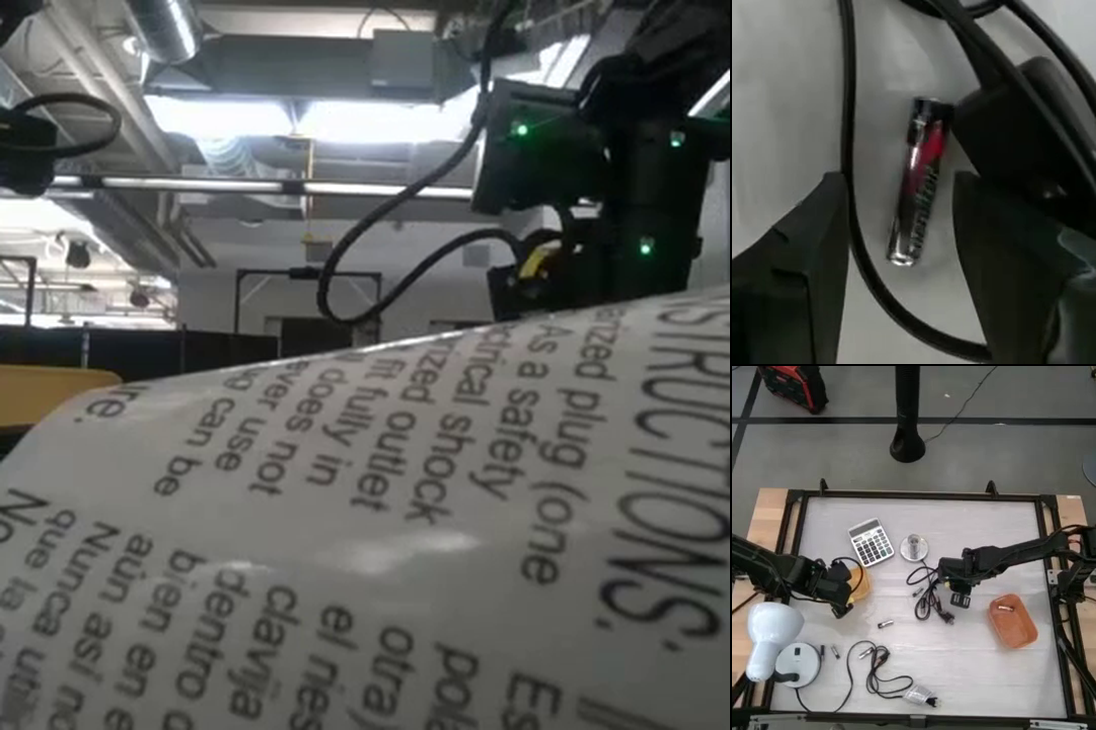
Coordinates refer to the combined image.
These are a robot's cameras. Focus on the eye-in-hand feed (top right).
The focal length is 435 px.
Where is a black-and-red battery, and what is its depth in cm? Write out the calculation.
Position in the image: (917, 179)
Opposite edges: (905, 265), (933, 100)
Size in pixels = sqrt((933 - 905)^2 + (265 - 100)^2) = 167 px
Real size ≈ 4.8 cm
Distance = focal length * real size / size in pixels = 435 * 4.8 / 167 = 12.5 cm
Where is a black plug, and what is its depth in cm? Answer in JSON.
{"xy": [1043, 147], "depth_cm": 10.1}
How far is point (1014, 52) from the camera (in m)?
0.12
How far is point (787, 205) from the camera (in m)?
0.12
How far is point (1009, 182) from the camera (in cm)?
10.4
